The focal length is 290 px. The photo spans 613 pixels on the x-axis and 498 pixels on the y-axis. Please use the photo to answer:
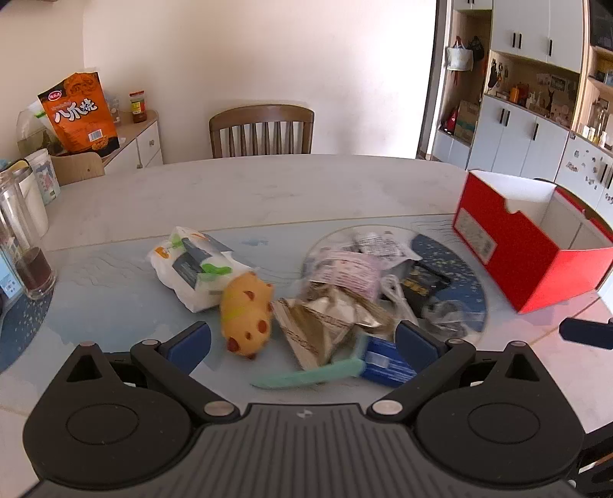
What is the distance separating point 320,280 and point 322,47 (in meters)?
1.175

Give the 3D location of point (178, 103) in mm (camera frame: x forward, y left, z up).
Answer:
(1037, 545, 660)

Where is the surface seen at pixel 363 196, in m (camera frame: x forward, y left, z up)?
(0.516, -0.110, 0.109)

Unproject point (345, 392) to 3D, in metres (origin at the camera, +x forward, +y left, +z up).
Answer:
(0.227, -0.037, -0.119)

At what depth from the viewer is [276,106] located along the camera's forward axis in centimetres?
109.2

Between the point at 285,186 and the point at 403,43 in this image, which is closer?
the point at 285,186

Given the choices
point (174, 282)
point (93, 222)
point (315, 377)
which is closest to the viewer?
point (315, 377)

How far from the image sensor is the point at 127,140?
77.2 centimetres

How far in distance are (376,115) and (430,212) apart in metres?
0.978

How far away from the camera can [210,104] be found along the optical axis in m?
1.079

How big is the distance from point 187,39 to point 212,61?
0.518 feet

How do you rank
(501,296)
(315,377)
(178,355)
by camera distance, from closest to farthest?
(178,355)
(315,377)
(501,296)

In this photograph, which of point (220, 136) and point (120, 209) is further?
point (220, 136)

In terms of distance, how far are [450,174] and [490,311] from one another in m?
0.484

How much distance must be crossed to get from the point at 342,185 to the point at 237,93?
0.853 metres

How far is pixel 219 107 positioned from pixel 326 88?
485 mm

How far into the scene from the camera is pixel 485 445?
0.040m

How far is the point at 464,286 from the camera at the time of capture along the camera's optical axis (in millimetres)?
336

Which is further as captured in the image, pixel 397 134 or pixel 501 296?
pixel 397 134

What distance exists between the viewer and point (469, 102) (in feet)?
7.163

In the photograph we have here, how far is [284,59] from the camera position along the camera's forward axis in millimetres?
1016

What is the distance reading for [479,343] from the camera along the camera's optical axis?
265mm

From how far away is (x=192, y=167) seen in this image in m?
0.601
